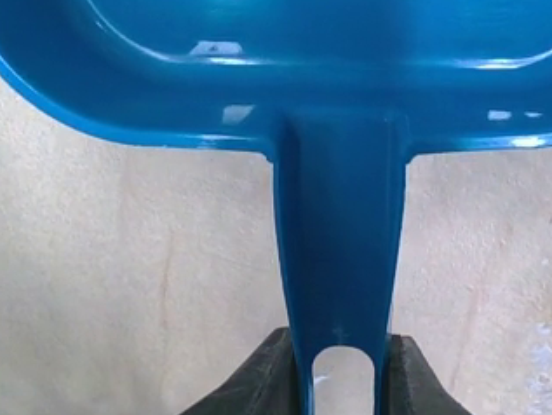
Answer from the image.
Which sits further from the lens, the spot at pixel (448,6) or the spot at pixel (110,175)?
spot at pixel (110,175)

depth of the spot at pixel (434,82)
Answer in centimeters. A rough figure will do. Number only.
11

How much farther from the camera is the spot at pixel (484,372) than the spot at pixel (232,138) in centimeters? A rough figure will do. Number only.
11

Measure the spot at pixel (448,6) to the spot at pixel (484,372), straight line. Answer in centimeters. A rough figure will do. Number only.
13

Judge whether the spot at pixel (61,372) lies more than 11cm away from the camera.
Yep

